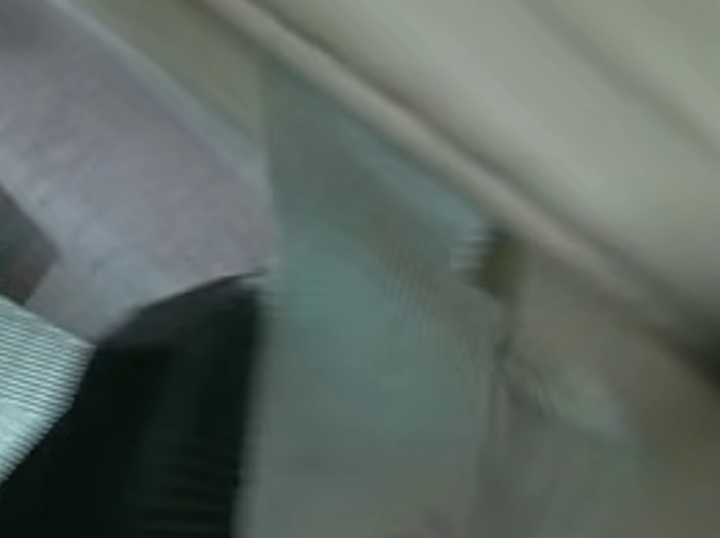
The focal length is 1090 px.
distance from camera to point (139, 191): 5.3 in
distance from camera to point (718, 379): 2.9 in
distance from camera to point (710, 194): 2.8 in
